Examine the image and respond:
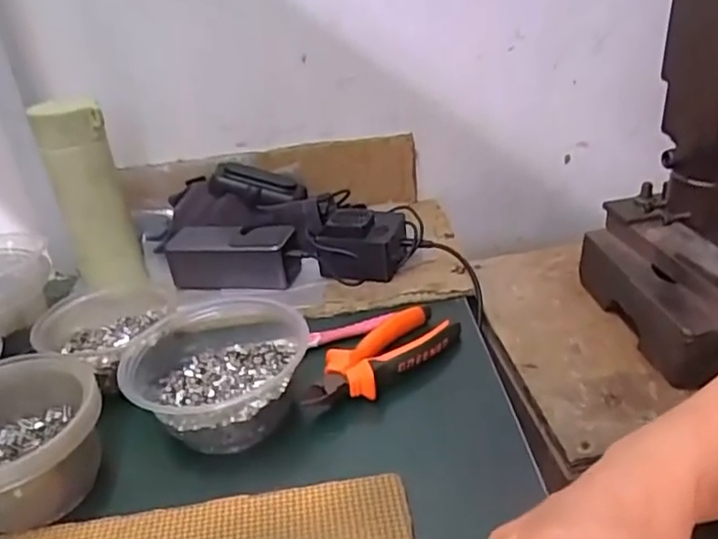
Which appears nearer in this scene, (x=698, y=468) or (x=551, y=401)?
(x=698, y=468)

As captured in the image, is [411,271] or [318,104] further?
[318,104]

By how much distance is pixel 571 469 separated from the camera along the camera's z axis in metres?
0.427

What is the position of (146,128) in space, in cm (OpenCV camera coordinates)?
(-26.3, -17.4, 77.9)

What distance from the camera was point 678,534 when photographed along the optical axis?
0.845 feet

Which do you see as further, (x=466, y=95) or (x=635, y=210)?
(x=466, y=95)

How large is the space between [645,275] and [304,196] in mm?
354

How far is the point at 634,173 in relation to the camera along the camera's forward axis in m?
0.773

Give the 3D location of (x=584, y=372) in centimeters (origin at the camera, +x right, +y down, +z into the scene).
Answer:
(18.2, 8.4, 50.3)

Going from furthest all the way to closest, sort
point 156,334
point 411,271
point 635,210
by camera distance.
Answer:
point 411,271
point 635,210
point 156,334

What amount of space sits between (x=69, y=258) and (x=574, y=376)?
0.556 metres

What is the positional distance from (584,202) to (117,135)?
1.943ft

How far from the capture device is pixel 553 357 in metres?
0.524

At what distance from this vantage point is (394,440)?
0.479 meters

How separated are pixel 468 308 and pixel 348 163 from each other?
0.929 ft

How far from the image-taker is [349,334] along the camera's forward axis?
0.546 m

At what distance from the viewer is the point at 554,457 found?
0.453 m

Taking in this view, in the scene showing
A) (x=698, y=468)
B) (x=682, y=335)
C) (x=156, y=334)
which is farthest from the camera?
(x=156, y=334)

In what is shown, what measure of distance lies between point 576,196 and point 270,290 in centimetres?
40.1

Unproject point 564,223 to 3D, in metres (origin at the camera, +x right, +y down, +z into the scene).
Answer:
(0.260, -0.057, 0.795)

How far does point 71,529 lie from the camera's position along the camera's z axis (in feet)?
1.269

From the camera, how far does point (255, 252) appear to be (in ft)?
1.993

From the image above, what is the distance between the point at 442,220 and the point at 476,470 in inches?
12.72
